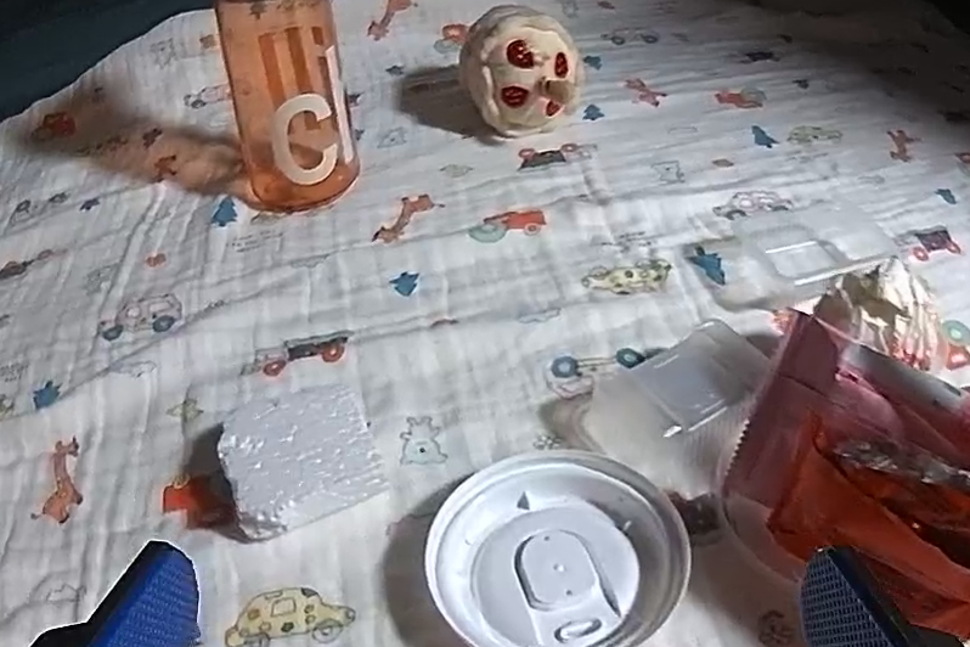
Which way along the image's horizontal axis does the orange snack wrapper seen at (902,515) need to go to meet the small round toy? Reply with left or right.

left

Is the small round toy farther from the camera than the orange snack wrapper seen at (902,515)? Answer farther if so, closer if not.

farther

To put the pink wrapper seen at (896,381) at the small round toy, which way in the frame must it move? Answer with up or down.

up

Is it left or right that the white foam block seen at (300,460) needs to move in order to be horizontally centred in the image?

right

